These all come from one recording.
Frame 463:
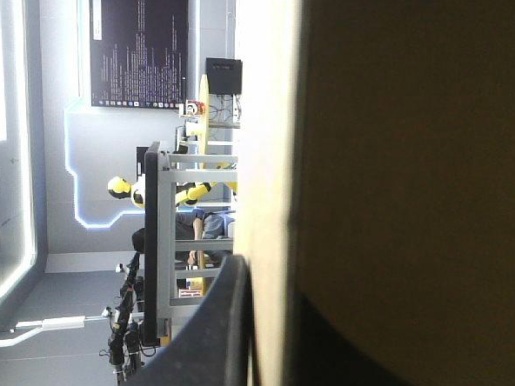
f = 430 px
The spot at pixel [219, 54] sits 17.2 ft from the camera.
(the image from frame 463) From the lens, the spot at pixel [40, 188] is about 16.2 ft away.
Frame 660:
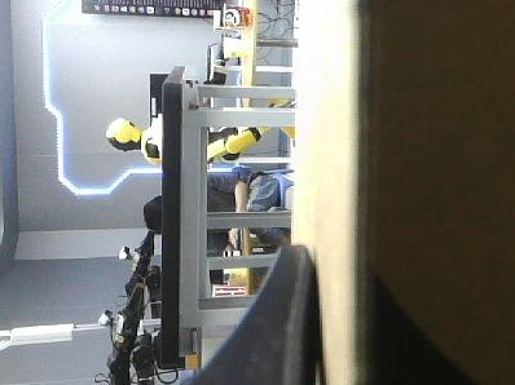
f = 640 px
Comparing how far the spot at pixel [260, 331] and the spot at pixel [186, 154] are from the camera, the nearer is the spot at pixel [260, 331].
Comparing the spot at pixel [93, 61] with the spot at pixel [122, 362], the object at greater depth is the spot at pixel [93, 61].
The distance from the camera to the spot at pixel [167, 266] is 5.6 ft.
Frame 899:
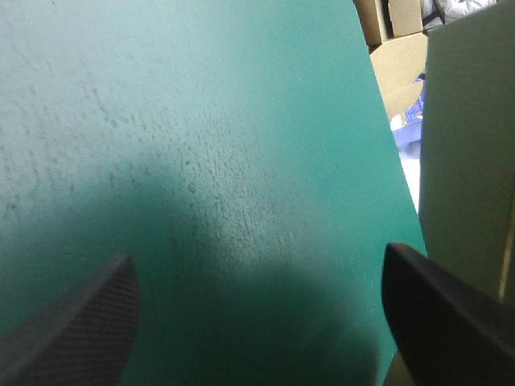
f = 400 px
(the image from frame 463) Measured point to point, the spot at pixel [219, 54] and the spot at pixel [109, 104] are 4.8 ft apart.
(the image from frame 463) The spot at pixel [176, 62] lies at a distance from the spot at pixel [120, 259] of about 8.1 ft.
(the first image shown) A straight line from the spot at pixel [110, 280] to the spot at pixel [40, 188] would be 4.4 ft long.
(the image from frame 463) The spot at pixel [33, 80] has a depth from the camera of 15.5 ft.
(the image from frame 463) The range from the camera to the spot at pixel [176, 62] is 16.8 ft.
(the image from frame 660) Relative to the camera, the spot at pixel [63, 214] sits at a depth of 18.0 ft.
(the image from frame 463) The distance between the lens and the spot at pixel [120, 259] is 17.3 ft.
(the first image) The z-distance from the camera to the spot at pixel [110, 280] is 16.2 ft.
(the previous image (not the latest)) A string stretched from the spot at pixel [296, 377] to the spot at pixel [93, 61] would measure 17.7 ft.
